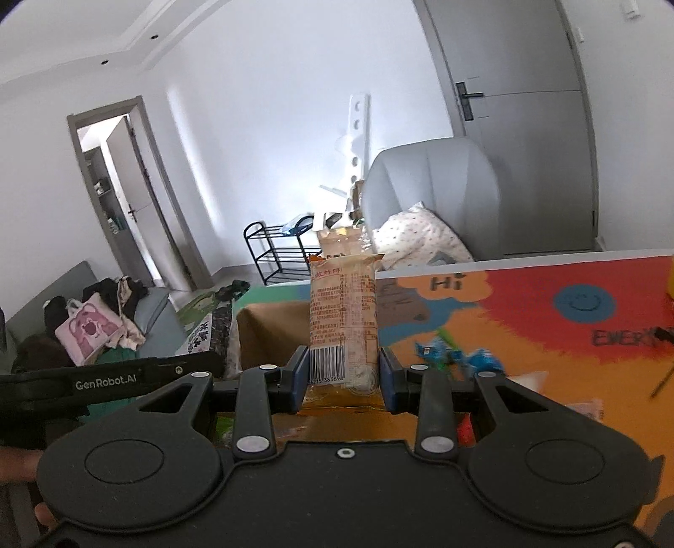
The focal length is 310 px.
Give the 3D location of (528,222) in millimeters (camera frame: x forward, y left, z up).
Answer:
(1672, -1112, 344)

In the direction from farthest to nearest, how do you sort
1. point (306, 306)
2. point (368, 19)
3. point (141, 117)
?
point (141, 117) → point (368, 19) → point (306, 306)

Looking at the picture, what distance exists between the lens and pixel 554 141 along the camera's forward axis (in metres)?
1.362

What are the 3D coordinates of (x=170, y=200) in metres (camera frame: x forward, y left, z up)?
(2.481, 1.600, 0.708)

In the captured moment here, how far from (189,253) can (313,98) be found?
184.8 cm

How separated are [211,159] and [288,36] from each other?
1223 millimetres

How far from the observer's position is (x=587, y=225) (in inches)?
58.78

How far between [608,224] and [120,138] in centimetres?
398.6

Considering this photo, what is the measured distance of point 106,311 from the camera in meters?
1.370

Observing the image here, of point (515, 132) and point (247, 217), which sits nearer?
point (515, 132)

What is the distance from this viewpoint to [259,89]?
73.76 inches

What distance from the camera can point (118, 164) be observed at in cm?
250.1

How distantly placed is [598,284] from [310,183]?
2000mm

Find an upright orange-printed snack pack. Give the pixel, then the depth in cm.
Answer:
(343,323), 14.2 cm

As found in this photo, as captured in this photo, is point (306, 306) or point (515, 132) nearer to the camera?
point (306, 306)

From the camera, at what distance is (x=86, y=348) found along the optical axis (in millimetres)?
1207

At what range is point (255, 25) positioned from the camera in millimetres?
1604

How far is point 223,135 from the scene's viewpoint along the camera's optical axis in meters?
2.181

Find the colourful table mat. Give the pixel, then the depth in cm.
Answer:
(526, 320), 34.1 cm
